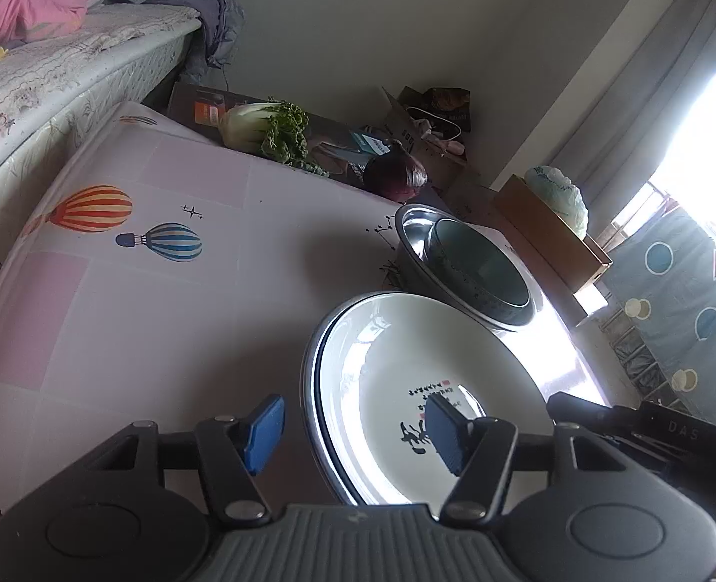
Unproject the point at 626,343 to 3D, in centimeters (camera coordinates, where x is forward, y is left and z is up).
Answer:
(202.3, -181.6, -32.0)

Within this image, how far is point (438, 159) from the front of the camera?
61.70 inches

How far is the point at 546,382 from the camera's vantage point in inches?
14.30

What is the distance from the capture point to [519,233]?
3.398 feet

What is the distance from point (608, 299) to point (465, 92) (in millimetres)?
1722

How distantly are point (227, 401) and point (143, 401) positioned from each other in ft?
0.150

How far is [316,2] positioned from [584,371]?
1.732m

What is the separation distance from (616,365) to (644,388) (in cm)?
27.5

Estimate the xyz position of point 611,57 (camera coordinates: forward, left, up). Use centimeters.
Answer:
(108.3, -108.2, 102.6)

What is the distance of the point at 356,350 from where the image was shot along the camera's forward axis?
8.52 inches

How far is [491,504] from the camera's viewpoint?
0.059 m

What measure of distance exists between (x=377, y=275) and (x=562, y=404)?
7.65 inches

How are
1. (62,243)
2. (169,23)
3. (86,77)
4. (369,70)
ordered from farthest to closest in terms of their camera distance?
(369,70) → (169,23) → (86,77) → (62,243)

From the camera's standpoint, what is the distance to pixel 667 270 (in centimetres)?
178.2

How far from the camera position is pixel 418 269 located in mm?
298

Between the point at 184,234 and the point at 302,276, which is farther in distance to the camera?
the point at 302,276

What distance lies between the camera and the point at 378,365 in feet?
0.741

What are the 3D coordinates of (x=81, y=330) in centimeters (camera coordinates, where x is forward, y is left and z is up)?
(16.3, 15.2, -1.9)

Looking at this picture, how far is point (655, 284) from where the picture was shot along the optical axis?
185.0 cm

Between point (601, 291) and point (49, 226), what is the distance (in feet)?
9.382

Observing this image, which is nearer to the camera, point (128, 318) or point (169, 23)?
point (128, 318)

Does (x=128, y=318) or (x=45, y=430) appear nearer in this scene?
(x=45, y=430)

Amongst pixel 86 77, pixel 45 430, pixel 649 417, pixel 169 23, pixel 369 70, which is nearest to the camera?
pixel 45 430
